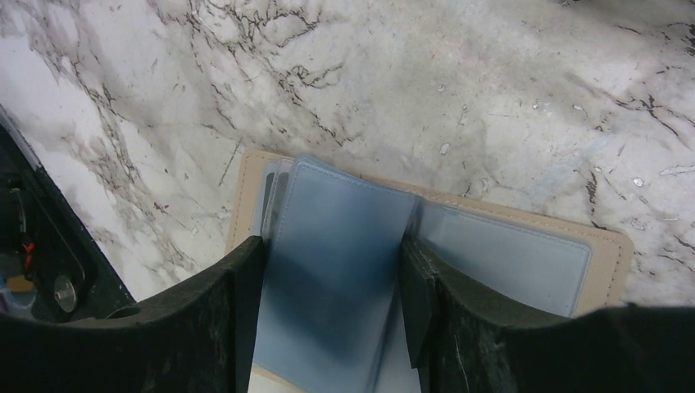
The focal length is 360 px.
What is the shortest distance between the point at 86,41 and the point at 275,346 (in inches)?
9.67

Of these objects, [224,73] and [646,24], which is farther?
[224,73]

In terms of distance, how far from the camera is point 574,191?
12.4 cm

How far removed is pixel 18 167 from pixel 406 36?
0.339m

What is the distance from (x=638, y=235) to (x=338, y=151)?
0.117 metres

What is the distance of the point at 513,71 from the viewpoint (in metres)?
0.128

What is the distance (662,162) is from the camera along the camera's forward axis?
0.112m

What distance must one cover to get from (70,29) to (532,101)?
0.303m

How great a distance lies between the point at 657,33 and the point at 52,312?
0.421 m

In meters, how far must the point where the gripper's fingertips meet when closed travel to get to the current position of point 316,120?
0.059

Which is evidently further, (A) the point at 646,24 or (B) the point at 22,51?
(B) the point at 22,51

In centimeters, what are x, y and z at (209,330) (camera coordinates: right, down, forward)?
(-3.2, 3.0, 8.0)

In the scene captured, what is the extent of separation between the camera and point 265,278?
0.465 ft

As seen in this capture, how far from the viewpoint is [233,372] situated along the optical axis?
0.320 ft

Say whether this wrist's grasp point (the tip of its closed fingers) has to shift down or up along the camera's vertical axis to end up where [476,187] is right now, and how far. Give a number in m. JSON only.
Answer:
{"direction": "up", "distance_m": 0.023}

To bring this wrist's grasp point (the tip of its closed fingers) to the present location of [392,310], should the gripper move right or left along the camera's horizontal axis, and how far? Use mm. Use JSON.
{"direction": "right", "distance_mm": 24}

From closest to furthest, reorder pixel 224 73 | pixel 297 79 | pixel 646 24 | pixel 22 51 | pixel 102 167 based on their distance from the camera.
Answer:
1. pixel 646 24
2. pixel 297 79
3. pixel 224 73
4. pixel 102 167
5. pixel 22 51

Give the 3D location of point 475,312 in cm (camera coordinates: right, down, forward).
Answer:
(2.4, 2.2, 6.9)

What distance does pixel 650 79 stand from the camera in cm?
11.1

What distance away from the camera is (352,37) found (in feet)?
0.507

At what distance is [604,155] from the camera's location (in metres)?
0.119

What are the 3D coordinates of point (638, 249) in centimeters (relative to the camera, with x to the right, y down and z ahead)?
(9.7, 1.7, 11.7)

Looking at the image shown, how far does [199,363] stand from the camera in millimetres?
75

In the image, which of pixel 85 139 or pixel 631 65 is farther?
pixel 85 139

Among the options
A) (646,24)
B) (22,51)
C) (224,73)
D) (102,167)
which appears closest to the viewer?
(646,24)

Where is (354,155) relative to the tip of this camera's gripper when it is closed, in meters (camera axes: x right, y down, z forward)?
(0.009, -0.038, 0.011)

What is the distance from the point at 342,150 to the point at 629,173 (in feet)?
0.354
